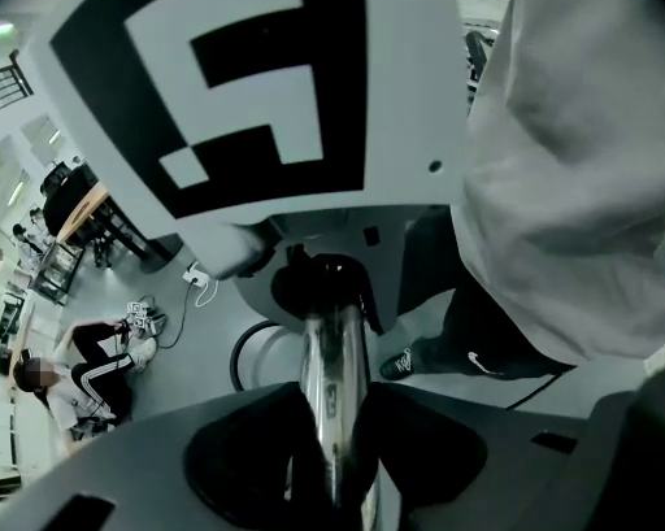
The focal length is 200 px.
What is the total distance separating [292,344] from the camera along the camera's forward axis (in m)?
0.90

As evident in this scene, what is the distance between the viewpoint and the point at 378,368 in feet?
2.63

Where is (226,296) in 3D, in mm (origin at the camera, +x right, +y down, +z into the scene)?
(-640, 178, 1090)

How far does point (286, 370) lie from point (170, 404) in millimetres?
729

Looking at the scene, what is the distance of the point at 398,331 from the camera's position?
0.89 meters

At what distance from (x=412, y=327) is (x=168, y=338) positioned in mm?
1430

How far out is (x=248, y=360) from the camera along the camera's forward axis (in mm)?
864

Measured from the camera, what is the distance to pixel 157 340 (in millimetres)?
946

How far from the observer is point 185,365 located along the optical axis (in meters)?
0.86

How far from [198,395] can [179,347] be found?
321mm

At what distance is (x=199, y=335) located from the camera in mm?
956

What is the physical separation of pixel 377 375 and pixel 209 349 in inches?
34.86

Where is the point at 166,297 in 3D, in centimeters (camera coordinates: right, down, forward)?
(-117.3, 20.2, 113.3)

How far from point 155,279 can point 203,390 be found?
1028mm

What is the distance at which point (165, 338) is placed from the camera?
0.96m

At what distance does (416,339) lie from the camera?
2.608 ft

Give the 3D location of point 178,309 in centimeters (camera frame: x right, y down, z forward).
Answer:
(-100.9, 26.7, 106.9)
